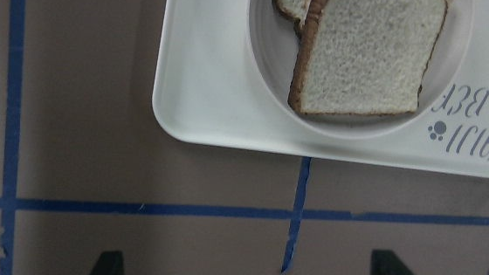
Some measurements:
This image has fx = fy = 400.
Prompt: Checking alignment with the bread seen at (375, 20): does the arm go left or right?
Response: From the hand's current position, the bread seen at (375, 20) is to the right.

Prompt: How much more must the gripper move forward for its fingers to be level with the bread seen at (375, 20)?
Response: Looking down the gripper's axis, the fingertips are behind the bread seen at (375, 20) by 15.3 cm.

